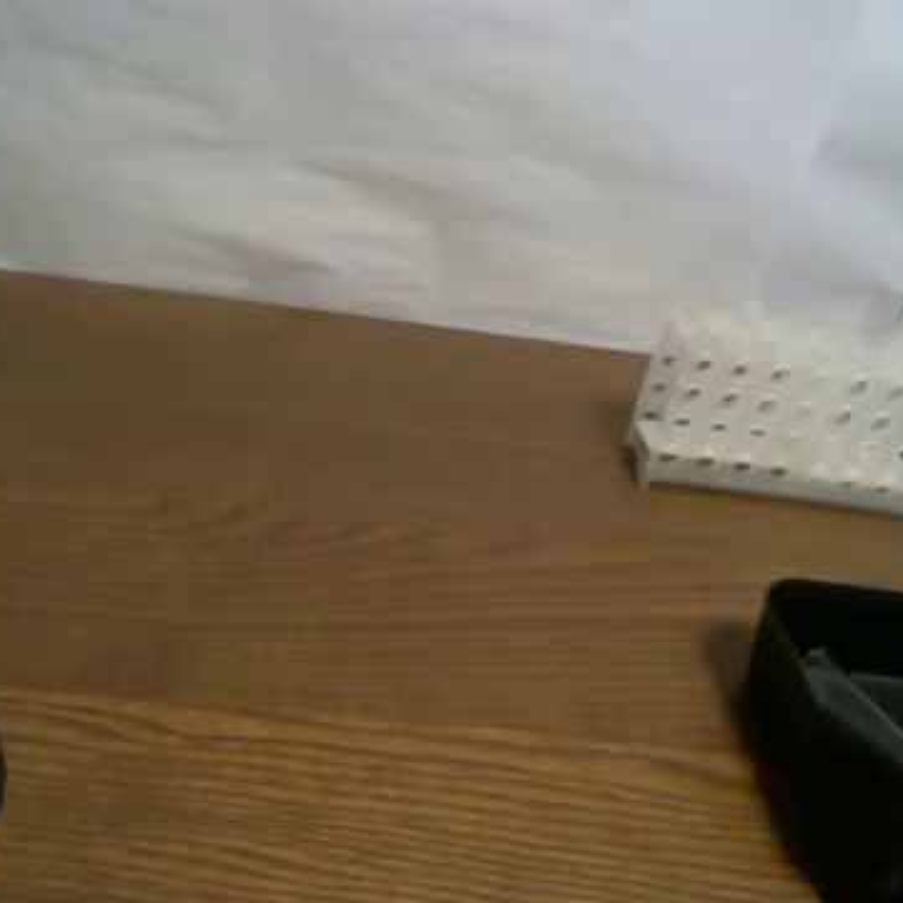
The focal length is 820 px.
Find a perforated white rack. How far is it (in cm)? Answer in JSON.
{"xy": [791, 415], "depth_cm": 46.5}
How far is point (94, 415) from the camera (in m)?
0.468
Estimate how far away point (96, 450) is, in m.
0.439
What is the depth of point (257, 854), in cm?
26.0
